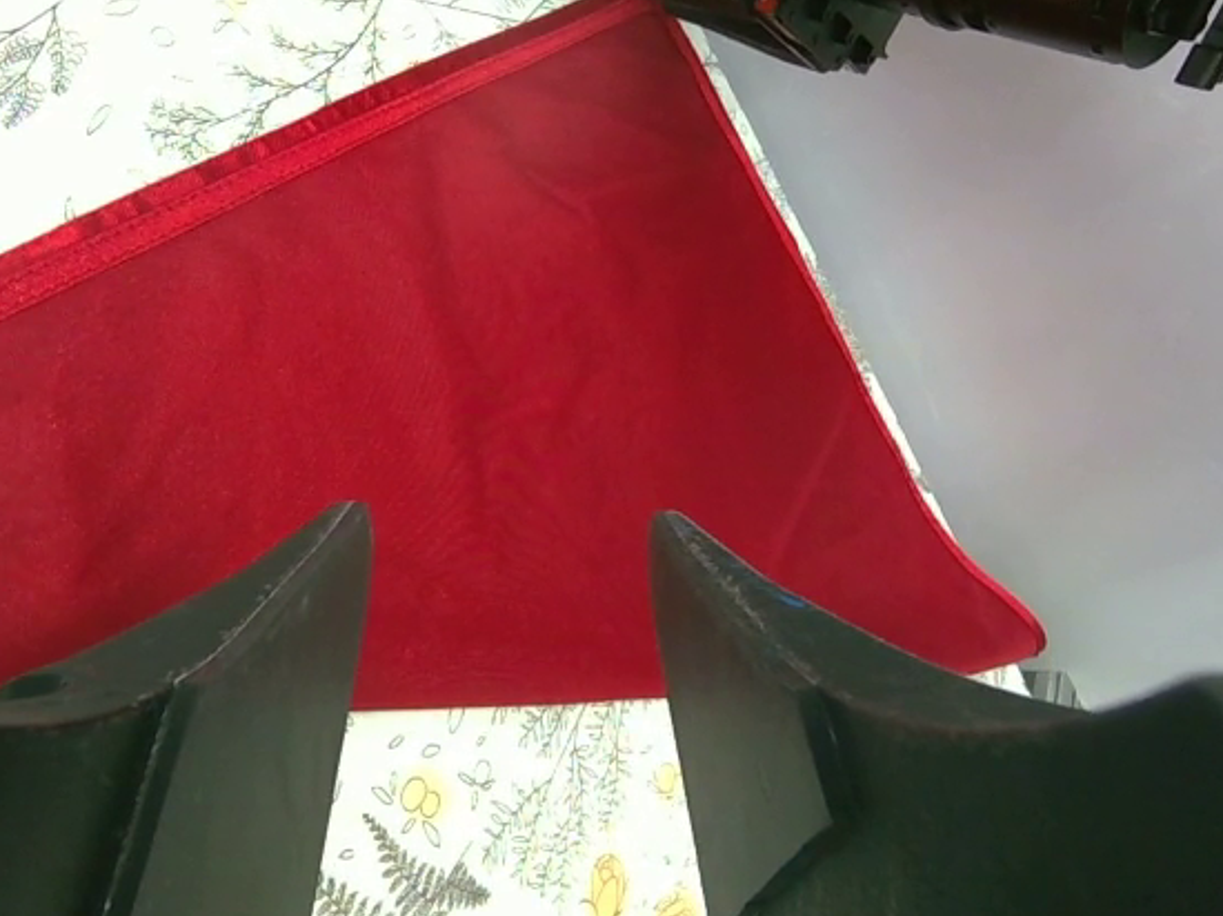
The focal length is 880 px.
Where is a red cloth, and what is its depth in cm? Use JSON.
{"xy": [499, 301], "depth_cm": 29.1}
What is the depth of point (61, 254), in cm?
19.5
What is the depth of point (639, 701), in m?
0.300
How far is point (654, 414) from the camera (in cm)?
34.0
